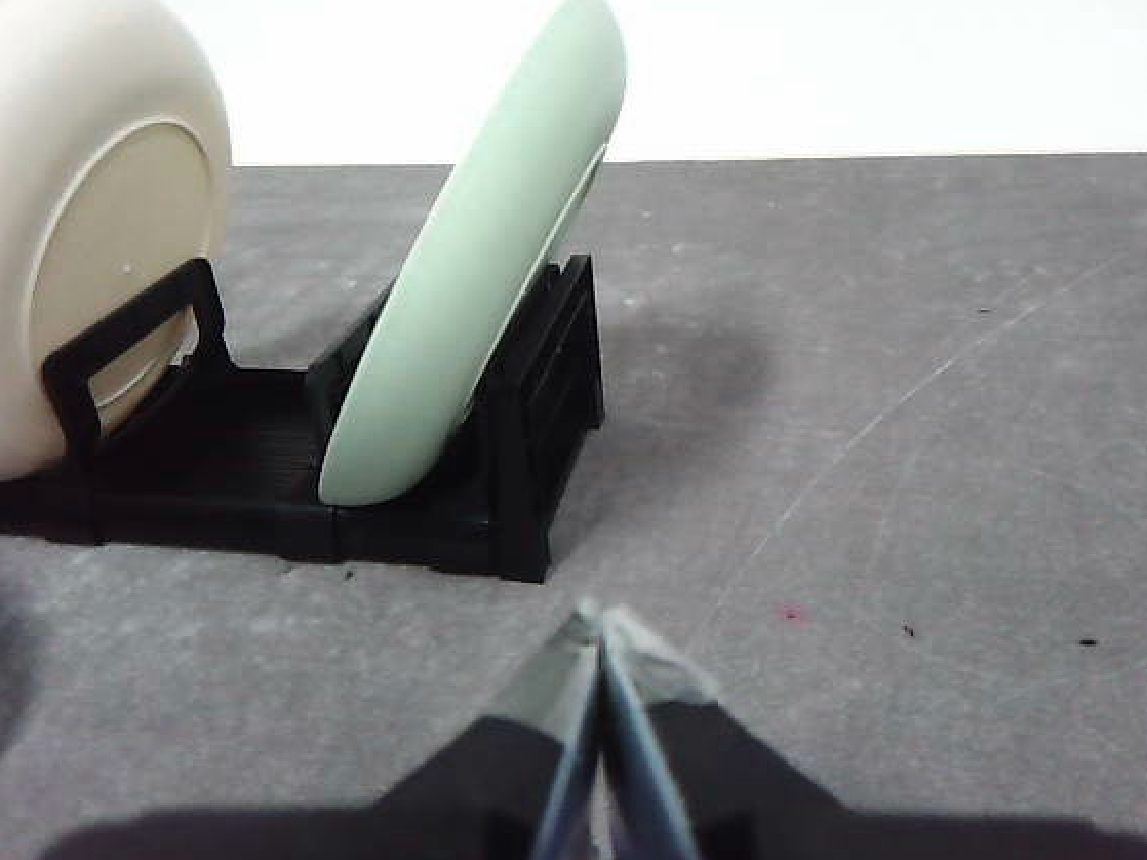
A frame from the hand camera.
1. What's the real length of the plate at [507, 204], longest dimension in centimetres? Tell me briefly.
17.4 cm, roughly.
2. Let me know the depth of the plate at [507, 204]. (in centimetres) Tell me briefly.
24.8 cm.
